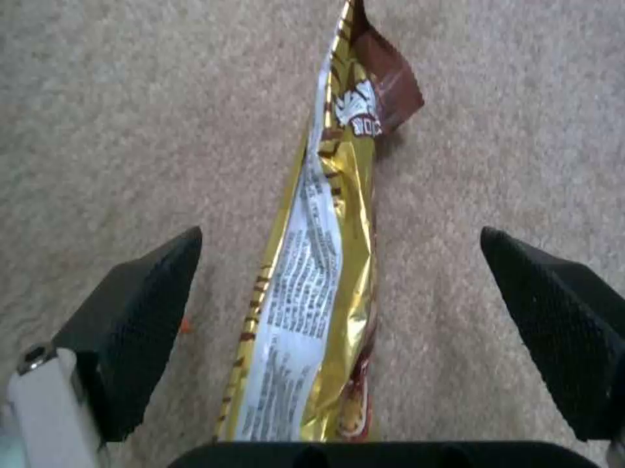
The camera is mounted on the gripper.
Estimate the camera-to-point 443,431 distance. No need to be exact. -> 5 in or so.
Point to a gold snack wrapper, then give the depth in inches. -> 319,312, 5 in
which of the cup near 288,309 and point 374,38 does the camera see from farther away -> I don't see any cup in this image.
